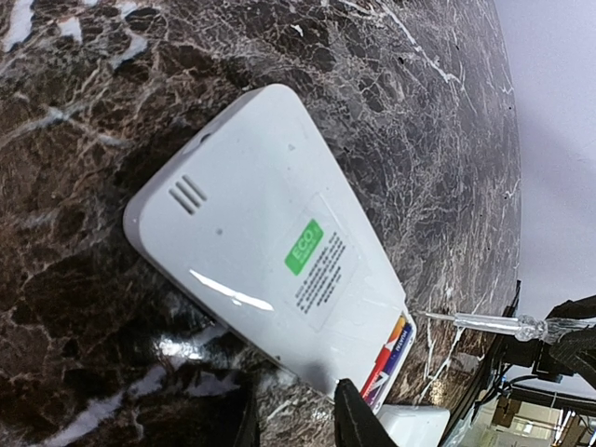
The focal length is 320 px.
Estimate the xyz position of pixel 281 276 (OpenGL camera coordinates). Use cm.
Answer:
(-0.2, -1.3, -7.8)

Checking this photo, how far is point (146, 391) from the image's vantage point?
72mm

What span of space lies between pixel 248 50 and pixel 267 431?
131 millimetres

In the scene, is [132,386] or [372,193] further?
[372,193]

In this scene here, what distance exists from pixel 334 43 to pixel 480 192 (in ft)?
0.745

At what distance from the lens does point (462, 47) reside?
9.29 inches

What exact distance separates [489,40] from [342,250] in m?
0.453

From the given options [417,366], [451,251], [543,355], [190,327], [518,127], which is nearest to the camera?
[190,327]

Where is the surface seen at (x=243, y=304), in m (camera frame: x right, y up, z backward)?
(-0.011, -0.018, -0.071)

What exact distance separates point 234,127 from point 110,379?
69 mm

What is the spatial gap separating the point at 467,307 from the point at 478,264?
0.147ft

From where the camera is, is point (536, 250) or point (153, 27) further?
point (536, 250)

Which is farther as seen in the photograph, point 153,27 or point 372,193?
point 372,193

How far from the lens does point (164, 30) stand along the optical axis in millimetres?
69

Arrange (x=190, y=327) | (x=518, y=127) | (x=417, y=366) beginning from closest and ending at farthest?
(x=190, y=327) < (x=417, y=366) < (x=518, y=127)

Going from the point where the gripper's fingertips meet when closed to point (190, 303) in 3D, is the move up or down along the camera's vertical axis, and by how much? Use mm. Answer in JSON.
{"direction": "up", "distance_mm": 33}

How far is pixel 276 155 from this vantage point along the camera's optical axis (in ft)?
0.246

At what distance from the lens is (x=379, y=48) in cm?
13.6

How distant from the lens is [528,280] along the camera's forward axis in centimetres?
55.8

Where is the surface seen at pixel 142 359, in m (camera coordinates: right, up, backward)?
(-0.038, -0.035, -0.072)

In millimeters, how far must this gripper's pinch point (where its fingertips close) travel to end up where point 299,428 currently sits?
36

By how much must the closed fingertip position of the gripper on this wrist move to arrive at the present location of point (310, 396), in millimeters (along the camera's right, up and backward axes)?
(6, -15, -24)

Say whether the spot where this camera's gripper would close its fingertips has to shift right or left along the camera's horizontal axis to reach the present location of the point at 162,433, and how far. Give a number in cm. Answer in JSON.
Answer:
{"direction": "left", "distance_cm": 4.0}

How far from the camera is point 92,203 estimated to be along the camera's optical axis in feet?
0.205

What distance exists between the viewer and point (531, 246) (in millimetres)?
539

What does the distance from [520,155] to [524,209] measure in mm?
120

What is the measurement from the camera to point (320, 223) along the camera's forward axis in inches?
3.42
